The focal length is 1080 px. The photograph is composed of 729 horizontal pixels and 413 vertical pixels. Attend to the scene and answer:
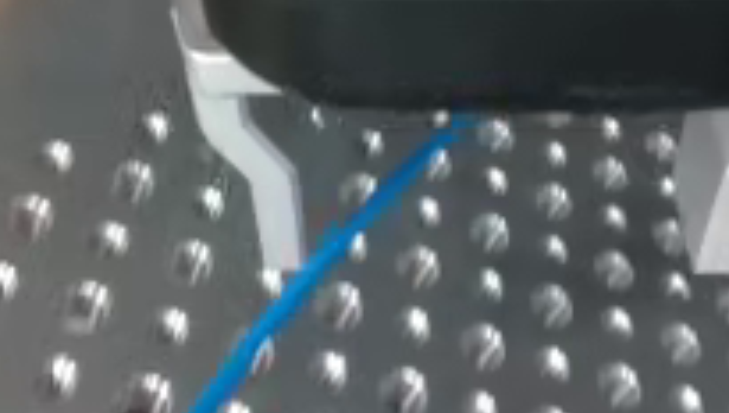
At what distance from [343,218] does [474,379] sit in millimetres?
40

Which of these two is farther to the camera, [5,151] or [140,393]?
[5,151]

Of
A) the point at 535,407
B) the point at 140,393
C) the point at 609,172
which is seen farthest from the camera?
the point at 609,172

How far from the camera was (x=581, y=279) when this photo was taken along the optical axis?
0.722 ft

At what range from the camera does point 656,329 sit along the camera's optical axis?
0.715 feet

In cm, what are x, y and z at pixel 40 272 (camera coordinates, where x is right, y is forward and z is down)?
(-5.4, 18.5, 1.1)

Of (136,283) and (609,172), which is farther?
(609,172)

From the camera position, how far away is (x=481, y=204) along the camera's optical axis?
0.224 m

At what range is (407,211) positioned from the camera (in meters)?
0.217

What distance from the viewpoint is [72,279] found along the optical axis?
186 mm

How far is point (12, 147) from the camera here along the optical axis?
19.9 centimetres

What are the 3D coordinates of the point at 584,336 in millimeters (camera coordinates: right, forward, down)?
(43, 211, 26)

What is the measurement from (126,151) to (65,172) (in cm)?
1.2

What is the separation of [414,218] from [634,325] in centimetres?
5.0

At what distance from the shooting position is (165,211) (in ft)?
0.657

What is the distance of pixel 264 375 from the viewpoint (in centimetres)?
18.5
